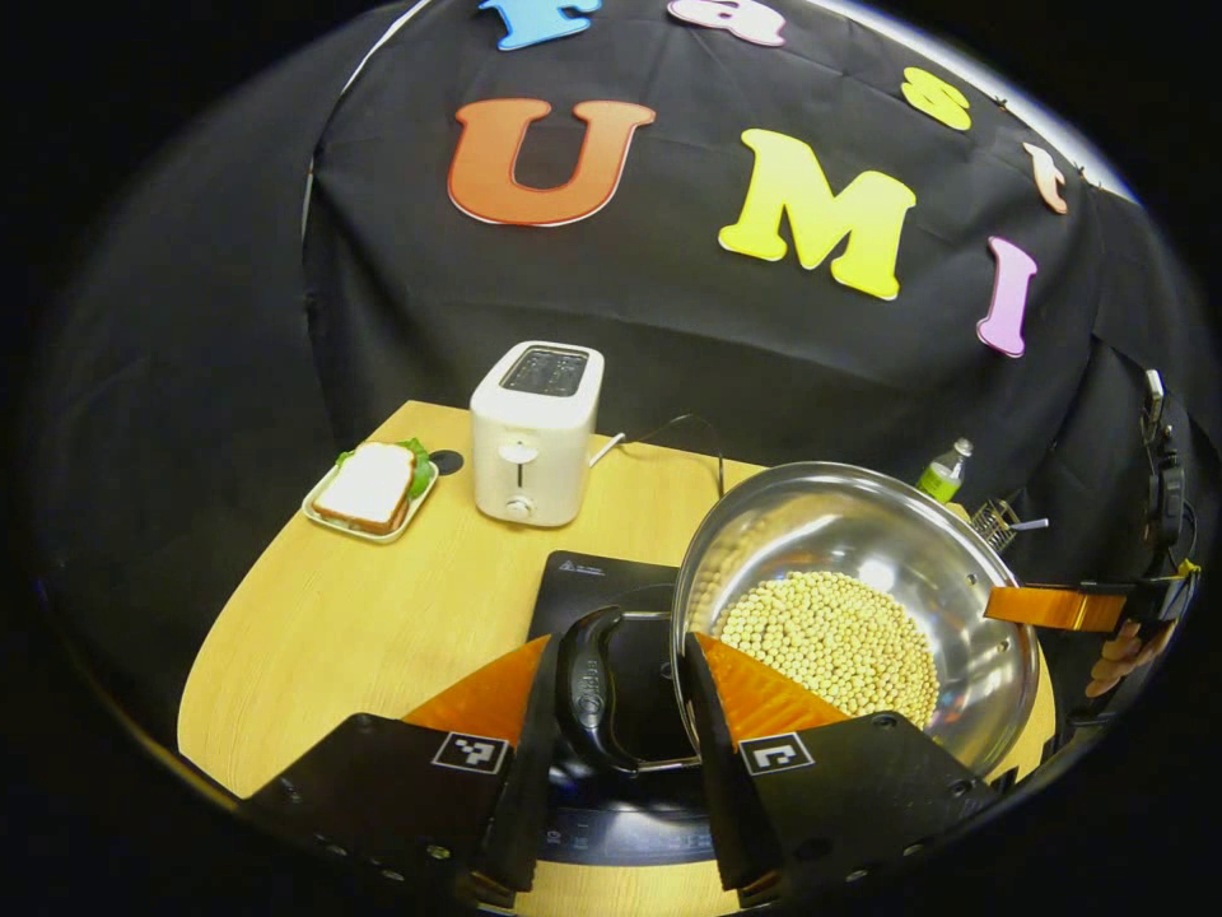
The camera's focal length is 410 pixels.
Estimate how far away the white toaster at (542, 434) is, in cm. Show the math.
Physical span ~ 11.3 cm
Edges: (472, 424), (591, 441)
Apparent span = sqrt((591 - 472)**2 + (441 - 424)**2) = 120 px
Depth = focal length * physical span / apparent span = 410 * 11.3 / 120 = 38.6 cm
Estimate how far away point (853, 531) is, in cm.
23.7
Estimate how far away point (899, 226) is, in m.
0.466
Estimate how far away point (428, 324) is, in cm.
58.0
